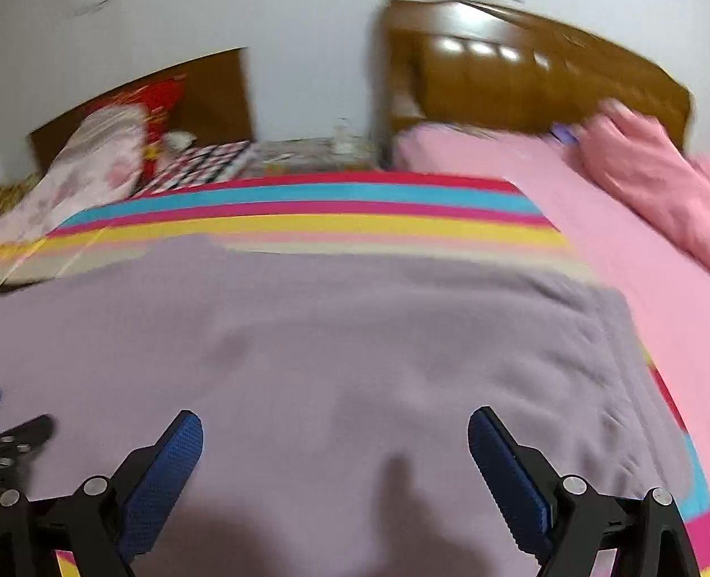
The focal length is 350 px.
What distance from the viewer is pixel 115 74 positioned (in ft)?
4.01

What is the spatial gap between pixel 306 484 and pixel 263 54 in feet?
5.45

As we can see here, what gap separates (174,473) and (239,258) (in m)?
0.24

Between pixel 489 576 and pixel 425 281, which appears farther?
pixel 425 281

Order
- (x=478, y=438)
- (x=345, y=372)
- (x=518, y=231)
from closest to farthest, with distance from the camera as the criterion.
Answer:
1. (x=478, y=438)
2. (x=345, y=372)
3. (x=518, y=231)

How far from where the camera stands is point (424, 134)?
1116mm

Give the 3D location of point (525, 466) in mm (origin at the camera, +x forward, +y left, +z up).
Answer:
(74, -45, -45)

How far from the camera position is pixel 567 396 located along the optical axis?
0.565 ft

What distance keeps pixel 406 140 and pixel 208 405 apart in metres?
1.16

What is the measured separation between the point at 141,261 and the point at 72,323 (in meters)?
0.09

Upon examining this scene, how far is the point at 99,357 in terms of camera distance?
8.60 inches

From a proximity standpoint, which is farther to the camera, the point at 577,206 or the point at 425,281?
the point at 577,206

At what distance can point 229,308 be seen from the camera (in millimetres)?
254

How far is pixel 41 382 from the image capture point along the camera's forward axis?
7.70 inches

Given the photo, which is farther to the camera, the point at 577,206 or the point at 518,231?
the point at 577,206

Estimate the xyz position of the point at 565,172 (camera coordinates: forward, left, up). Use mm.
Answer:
(877, -636, 364)

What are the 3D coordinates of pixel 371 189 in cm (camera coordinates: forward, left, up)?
(46.4, -2.3, 13.5)

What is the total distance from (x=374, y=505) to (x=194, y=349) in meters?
0.16

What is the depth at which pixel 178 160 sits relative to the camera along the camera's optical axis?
1324 millimetres

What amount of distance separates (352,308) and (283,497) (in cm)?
13.8

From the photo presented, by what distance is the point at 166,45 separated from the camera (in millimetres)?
1183

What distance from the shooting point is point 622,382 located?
0.557 ft

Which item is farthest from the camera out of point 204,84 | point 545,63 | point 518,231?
point 204,84
